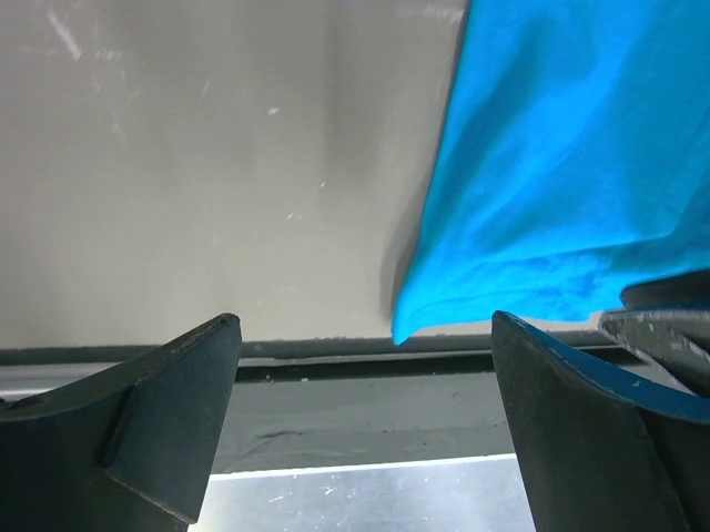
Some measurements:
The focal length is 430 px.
How distant is the spot at pixel (467,241) from the spot at pixel (146,143) (centimetres)?
approx. 14.8 centimetres
what is distance of the spot at pixel (146,143) to the camera
Give it in centimetres.
approx. 18.2 centimetres
Does the spot at pixel (485,17) appear deeper in the image than the spot at pixel (434,289)? Write 1 for yes and 0 for no.
0
